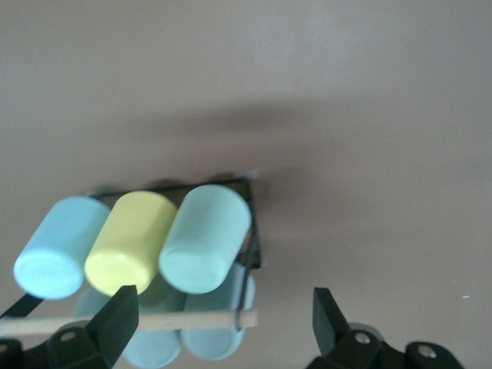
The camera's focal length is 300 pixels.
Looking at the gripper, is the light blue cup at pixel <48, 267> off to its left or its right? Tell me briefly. From what I can see, left.
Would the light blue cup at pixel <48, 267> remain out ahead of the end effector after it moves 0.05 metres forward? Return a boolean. true
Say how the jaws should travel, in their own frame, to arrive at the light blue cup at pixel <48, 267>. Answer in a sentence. It's 0.163 metres left, 0.023 metres down and 0.094 metres forward in the gripper's frame.
